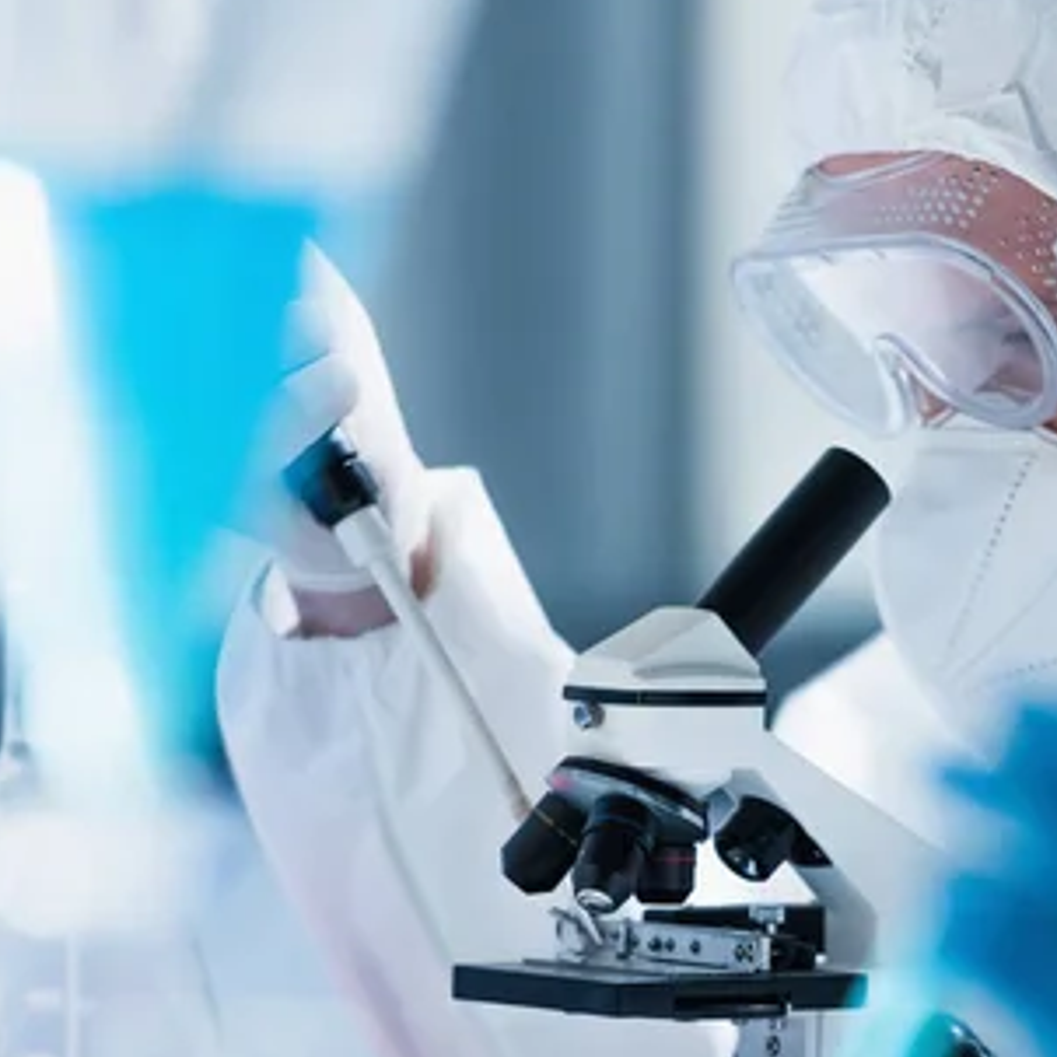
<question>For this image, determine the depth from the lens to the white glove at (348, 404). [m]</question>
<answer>about 1.92 m</answer>
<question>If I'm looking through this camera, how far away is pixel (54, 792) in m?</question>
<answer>about 1.92 m</answer>
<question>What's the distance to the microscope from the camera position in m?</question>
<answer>about 1.68 m</answer>
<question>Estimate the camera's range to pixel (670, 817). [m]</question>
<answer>about 1.67 m</answer>
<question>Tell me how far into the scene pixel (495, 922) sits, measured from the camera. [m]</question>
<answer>about 2.03 m</answer>
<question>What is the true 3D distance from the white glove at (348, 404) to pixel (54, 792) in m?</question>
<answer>about 0.19 m</answer>
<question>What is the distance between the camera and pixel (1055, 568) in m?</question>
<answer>about 1.88 m</answer>
